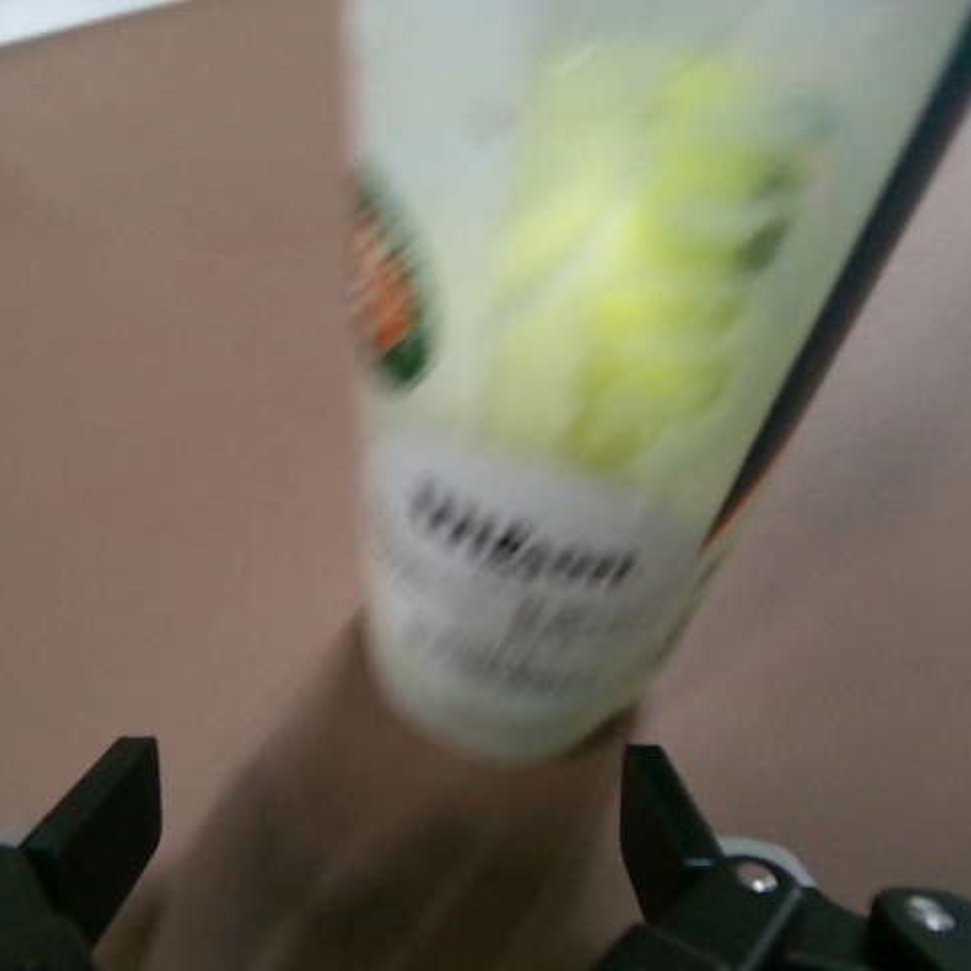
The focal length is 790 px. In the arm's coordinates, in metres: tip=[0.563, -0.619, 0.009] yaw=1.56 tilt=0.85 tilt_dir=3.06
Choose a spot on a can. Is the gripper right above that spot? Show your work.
Can: pixel (599, 407)
Spot straight below the gripper: (391, 810)
Gap right in the image ≈ 0.025 m
Gap up in the image ≈ 0.011 m
Image right, in the arm's axes = (cos(yaw), sin(yaw)) = (cos(1.56), sin(1.56)) = (0.011, 1.000)
Image up, in the arm's axes = (-sin(yaw), cos(yaw)) = (-1.000, 0.011)
Move = gap right × image right + gap up × image up = 0.025 × (0.011, 1.000) + 0.011 × (-1.000, 0.011) = (-0.011, 0.025) m
Goal = tip + move = (0.563, -0.619) + (-0.011, 0.025) = (0.552, -0.594) m
Length of the move = √((-0.011)² + 0.025²) = 0.027 m
Lined up (within 0.02 m)? 0.027 ≥ 0.02, so no
